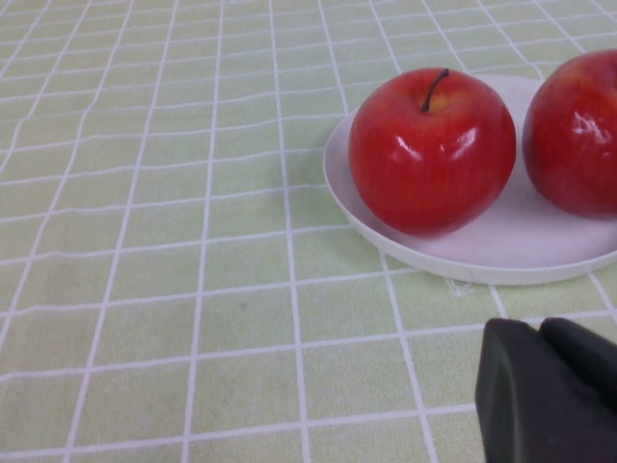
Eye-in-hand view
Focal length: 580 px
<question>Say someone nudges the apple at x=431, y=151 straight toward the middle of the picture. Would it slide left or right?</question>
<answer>left</answer>
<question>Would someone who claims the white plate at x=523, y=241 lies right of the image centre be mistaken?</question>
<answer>no</answer>
